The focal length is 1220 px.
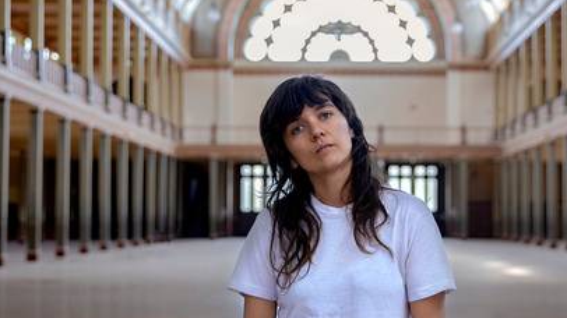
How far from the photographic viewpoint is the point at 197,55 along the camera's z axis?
58.0 m

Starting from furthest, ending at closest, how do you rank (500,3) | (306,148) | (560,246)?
(500,3)
(560,246)
(306,148)

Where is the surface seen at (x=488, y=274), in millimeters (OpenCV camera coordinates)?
(4175, 2353, 24753)

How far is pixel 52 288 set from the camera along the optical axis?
1982 centimetres

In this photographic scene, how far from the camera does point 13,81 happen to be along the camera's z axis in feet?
88.7

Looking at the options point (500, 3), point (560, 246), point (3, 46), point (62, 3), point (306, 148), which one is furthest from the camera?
point (500, 3)

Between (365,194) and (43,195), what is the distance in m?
52.5

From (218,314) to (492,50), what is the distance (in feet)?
142

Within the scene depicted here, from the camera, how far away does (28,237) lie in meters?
30.6

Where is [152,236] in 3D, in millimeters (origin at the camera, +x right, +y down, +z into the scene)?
(-5105, 3031, 47978)

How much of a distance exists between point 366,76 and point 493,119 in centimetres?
653

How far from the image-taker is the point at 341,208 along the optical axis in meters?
2.90

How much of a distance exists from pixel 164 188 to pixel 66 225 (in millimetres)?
16198

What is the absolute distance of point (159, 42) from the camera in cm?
5003

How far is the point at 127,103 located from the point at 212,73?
15.7 metres

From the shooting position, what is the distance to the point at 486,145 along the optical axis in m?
54.0

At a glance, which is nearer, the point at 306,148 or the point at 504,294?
the point at 306,148

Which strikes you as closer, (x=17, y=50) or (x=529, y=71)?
(x=17, y=50)

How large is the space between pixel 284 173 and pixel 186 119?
180 feet

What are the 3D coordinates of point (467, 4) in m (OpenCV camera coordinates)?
(8.70, -7.31, 57.24)

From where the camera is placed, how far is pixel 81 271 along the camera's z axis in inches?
1005

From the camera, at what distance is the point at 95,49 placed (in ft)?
176
